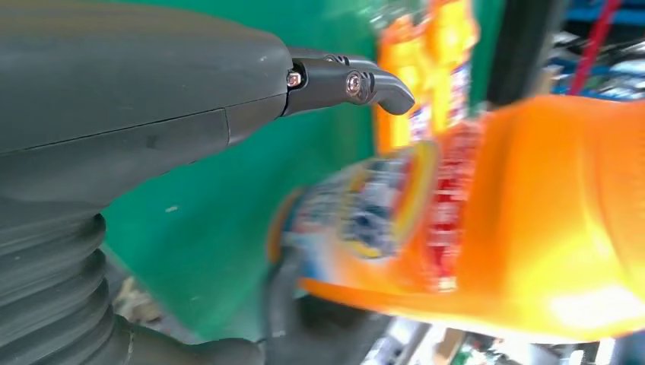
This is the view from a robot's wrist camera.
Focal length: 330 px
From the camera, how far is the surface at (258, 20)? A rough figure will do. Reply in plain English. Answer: Along the camera's viewing axis, the surface at (258, 20) is 9 inches out.
